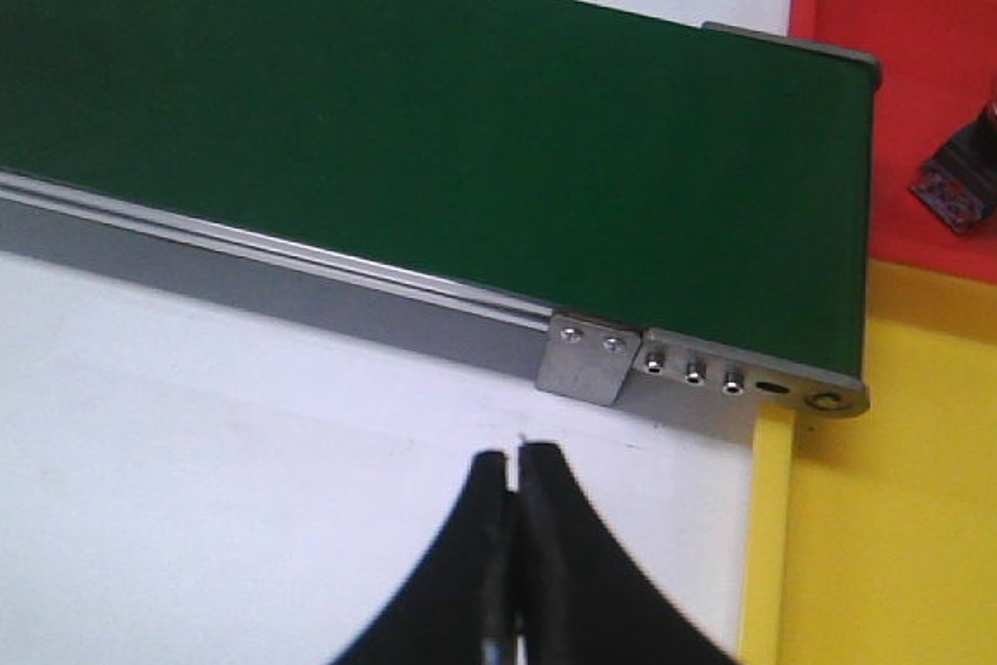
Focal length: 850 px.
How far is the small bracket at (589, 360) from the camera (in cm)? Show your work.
Real size ≈ 3.2 cm
Edges: (546, 349), (629, 370)
Size in pixels = √((629 − 546)² + (370 − 349)²) = 86 px
Depth = focal length × real size / size in pixels = 850 × 3.2 / 86 = 31.6 cm
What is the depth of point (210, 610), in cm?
31.4
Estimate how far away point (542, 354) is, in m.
0.333
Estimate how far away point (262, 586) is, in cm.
31.9
